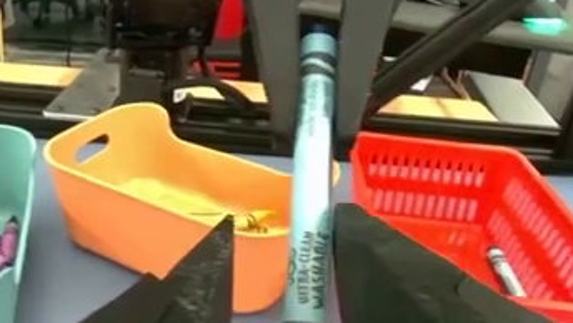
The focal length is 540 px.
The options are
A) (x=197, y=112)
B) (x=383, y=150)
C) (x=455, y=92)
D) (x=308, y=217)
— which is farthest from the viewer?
(x=455, y=92)

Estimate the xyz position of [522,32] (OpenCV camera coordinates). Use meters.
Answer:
(0.270, -0.150, 0.649)

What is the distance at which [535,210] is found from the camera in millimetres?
331

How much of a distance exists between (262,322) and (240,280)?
3.0 centimetres

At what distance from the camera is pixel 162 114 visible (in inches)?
14.26

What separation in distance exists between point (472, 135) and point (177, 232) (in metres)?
0.330

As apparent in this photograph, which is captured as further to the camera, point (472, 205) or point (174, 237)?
point (472, 205)

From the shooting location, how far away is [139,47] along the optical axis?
0.410 metres

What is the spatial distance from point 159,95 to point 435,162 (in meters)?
0.213

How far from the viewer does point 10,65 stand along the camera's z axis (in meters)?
0.558

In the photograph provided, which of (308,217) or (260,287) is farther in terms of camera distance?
(260,287)

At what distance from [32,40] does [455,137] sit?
2736mm

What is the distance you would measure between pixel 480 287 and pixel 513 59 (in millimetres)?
687

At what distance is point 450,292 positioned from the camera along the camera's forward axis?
0.072m

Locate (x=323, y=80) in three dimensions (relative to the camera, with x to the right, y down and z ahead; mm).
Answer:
(8, -18, 123)

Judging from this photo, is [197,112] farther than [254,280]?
Yes

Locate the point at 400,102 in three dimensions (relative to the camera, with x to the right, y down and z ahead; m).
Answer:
(0.118, -0.063, 0.585)

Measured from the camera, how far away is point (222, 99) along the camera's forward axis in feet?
1.582

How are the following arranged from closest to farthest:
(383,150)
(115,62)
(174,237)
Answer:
(174,237), (383,150), (115,62)

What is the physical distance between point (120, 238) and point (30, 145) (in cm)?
7.9

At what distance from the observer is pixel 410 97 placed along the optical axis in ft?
1.980

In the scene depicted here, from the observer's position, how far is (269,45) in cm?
12.3

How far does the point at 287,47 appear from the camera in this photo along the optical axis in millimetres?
123
